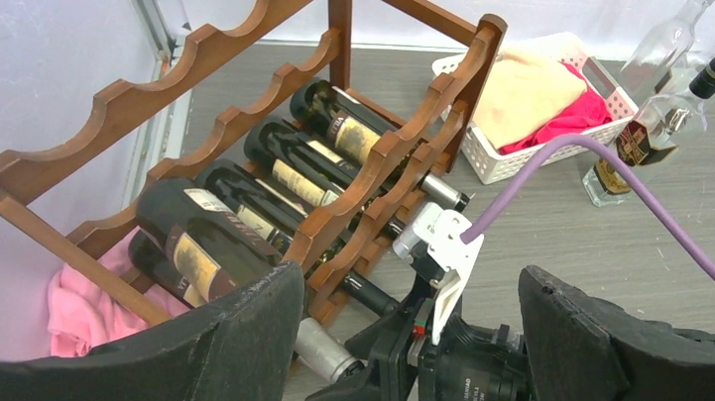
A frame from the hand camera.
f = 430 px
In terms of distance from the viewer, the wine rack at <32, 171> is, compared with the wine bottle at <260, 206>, closer.
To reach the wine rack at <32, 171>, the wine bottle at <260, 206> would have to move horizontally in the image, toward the left.
